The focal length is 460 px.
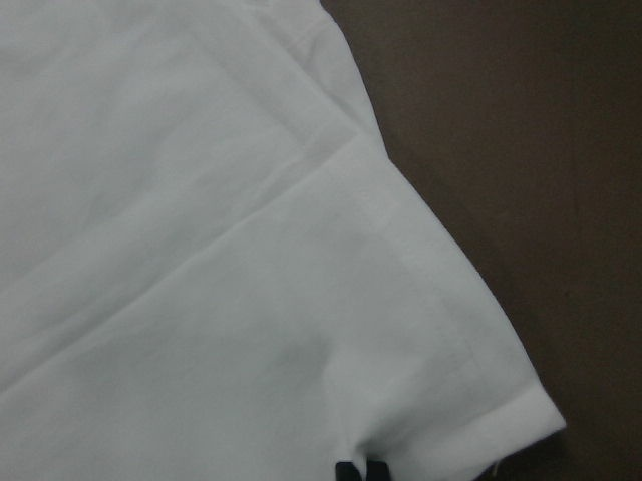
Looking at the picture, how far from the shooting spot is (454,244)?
0.172 m

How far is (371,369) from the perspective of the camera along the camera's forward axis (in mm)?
164

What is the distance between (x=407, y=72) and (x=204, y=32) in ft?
0.324

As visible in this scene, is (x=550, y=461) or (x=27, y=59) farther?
(x=27, y=59)

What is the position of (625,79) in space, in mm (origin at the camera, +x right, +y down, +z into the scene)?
(116, -61, 177)

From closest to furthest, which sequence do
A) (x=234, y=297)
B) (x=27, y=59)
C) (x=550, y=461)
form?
(x=550, y=461) → (x=234, y=297) → (x=27, y=59)

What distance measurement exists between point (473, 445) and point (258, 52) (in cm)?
18.1

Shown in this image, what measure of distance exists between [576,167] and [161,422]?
18.3cm

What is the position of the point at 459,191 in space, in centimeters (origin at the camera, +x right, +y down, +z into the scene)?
(5.3, -1.8, 17.9)

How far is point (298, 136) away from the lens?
7.72 inches

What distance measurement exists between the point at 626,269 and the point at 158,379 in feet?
0.577

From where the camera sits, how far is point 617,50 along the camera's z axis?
181 mm

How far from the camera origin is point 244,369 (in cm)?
17.6

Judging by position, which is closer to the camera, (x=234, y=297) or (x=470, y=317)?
(x=470, y=317)

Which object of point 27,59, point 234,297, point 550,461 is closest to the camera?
point 550,461

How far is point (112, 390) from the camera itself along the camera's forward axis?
0.183m

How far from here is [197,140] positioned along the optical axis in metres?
0.206

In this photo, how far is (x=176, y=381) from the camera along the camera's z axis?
180 mm

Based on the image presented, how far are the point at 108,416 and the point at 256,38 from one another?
173 mm

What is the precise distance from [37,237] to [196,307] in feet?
0.281

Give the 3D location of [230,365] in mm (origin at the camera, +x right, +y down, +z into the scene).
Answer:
(-35, 48, 177)

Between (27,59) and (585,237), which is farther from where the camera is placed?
(27,59)

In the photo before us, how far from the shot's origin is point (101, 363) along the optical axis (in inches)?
7.38
